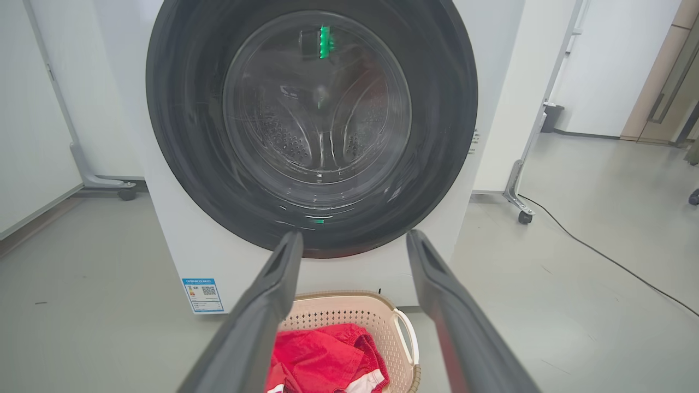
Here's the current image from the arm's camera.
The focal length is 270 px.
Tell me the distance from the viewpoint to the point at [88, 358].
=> Measured from the camera, the point at [88, 358] is 43.3 cm away.
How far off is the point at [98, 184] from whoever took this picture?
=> As far as I can tell, the point at [98, 184] is 90.5 cm from the camera.
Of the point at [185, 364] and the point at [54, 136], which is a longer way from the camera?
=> Between the point at [54, 136] and the point at [185, 364], the one that lies farther from the camera is the point at [54, 136].
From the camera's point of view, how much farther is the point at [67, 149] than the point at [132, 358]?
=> The depth gap between the point at [132, 358] and the farther point at [67, 149] is 37.5 cm.
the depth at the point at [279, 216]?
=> Looking through the camera, the point at [279, 216] is about 44.2 cm away.
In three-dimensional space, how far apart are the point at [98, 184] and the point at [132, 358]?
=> From the point at [98, 184] to the point at [132, 358] it is 76.5 cm.
